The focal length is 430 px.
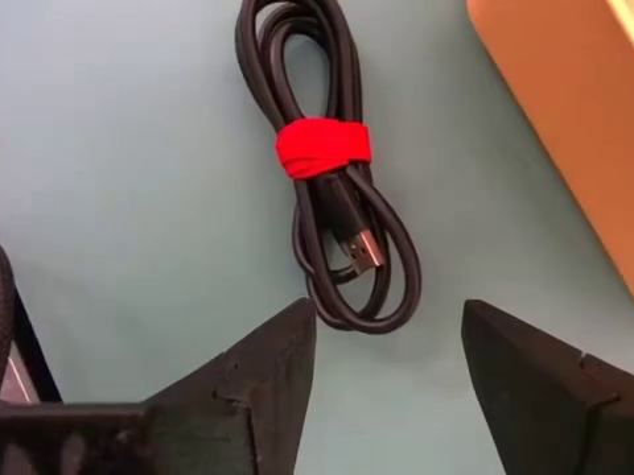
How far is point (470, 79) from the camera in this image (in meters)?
0.170

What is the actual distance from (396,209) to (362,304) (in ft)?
0.134

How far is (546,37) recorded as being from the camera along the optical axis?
123mm

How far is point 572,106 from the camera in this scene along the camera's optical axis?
0.426 feet

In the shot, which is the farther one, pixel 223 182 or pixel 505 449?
pixel 223 182

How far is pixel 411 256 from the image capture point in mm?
143

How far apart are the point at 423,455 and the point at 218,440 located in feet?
0.506

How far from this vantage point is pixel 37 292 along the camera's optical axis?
170 millimetres

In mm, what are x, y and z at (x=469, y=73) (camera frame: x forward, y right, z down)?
(170, 62, -67)

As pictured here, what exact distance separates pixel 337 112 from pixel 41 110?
0.364 ft

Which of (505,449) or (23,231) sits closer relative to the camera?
(505,449)

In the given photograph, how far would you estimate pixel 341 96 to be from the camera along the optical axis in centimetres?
15.8

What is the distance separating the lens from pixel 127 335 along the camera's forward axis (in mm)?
171

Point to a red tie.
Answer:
(321, 143)

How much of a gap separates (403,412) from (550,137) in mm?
124

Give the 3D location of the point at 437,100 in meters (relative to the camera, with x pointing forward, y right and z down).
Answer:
(0.170, 0.049, -0.056)

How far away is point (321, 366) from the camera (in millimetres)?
172
